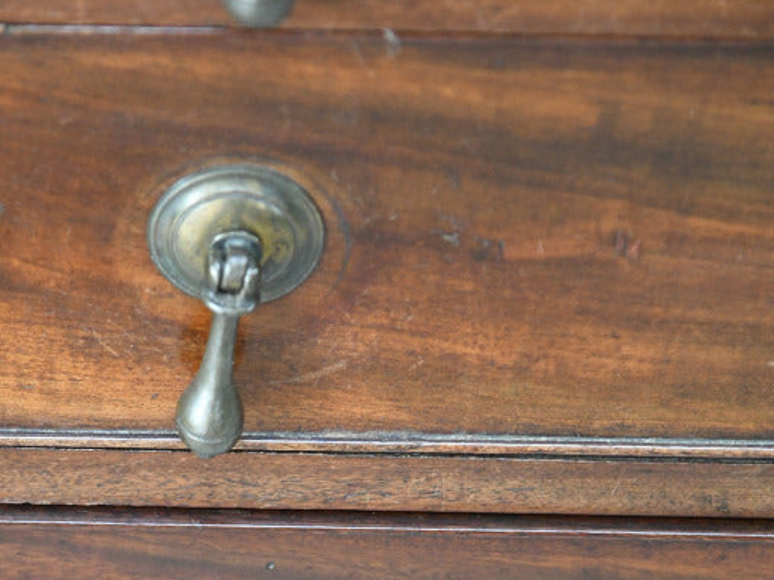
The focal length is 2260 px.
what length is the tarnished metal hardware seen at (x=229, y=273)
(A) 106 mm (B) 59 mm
(B) 59 mm
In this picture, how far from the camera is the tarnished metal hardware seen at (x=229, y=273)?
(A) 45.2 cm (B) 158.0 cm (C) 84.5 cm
(A) 45.2 cm
